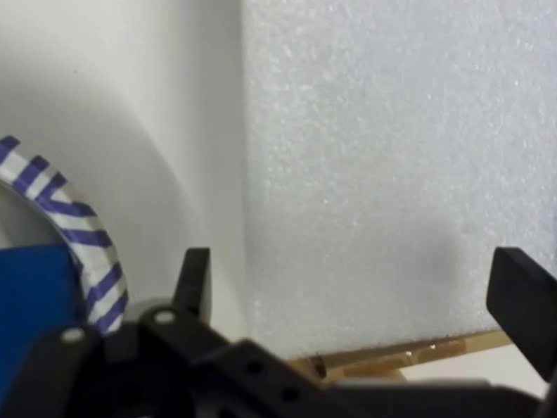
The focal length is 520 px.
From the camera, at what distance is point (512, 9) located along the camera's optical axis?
165 millimetres

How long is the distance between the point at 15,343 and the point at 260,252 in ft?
0.286

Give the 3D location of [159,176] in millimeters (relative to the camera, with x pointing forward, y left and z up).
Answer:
(208, 49, 13)

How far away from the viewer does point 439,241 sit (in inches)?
7.13

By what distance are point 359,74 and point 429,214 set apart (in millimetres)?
53

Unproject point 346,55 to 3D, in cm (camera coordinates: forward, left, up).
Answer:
(15.9, -2.1, 4.7)

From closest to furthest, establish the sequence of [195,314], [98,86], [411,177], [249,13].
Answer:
[195,314], [249,13], [411,177], [98,86]

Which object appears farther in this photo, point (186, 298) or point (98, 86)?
point (98, 86)

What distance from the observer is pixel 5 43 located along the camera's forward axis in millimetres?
185

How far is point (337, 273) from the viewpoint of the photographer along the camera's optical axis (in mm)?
179

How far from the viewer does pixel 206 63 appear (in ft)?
0.657

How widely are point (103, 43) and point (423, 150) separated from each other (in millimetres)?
122

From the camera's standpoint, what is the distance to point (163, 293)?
0.729 ft

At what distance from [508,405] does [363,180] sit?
90 millimetres

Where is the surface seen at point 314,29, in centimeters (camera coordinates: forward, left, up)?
(15.5, -1.0, 5.3)

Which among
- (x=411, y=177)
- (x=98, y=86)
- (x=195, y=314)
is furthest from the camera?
(x=98, y=86)

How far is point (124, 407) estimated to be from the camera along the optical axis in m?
0.112

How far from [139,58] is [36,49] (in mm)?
38

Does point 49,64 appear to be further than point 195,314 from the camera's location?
Yes

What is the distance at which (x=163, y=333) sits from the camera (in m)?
0.108

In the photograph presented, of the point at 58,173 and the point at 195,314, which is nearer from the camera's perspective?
the point at 195,314

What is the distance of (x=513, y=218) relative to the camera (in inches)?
7.22

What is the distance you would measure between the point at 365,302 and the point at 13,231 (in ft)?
0.455
